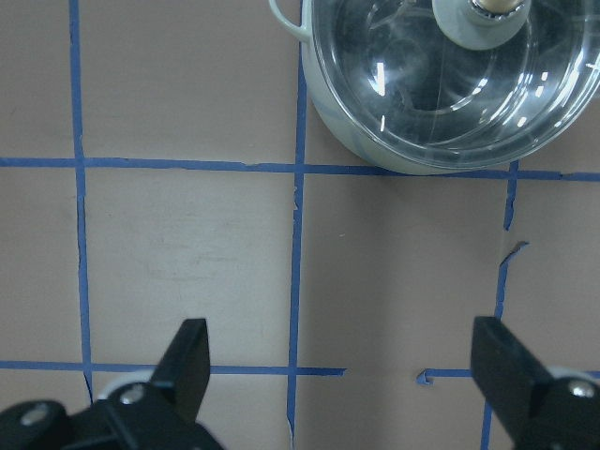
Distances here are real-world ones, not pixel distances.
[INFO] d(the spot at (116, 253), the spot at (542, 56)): 0.468 m
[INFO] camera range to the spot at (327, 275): 0.499 m
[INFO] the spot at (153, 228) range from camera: 0.486 m
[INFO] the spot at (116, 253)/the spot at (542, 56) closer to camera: The spot at (542, 56)
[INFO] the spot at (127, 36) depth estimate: 0.456 m
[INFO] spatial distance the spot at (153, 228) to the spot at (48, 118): 0.159 m
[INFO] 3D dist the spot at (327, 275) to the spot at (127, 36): 0.333 m
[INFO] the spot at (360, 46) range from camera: 0.413 m
